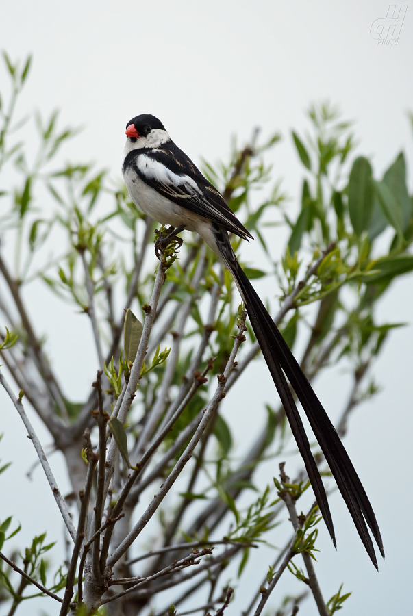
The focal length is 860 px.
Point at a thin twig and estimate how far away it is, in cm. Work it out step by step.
Location: (187, 451)
Endpoints: (111, 568), (244, 311)
Span in pixels = √((244 - 111)² + (568 - 311)²) = 289 px
Physical span ≈ 13.9 cm
Depth = focal length · physical span / span in pixels = 860 · 13.9 / 289 = 41.4 cm
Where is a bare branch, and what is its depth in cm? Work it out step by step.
Location: (135, 365)
Endpoints: (105, 486), (164, 262)
Span in pixels = √((164 - 105)² + (486 - 262)²) = 232 px
Physical span ≈ 11.5 cm
Depth = focal length · physical span / span in pixels = 860 · 11.5 / 232 = 42.6 cm
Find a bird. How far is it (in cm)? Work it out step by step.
Location: (214, 223)
Endpoints: (135, 117), (382, 555)
Span in pixels = √((382 - 135)² + (555 - 117)²) = 503 px
Physical span ≈ 32.0 cm
Depth = focal length · physical span / span in pixels = 860 · 32.0 / 503 = 54.7 cm
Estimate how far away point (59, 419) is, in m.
0.672
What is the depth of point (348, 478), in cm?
46.5
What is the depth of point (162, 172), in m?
0.558
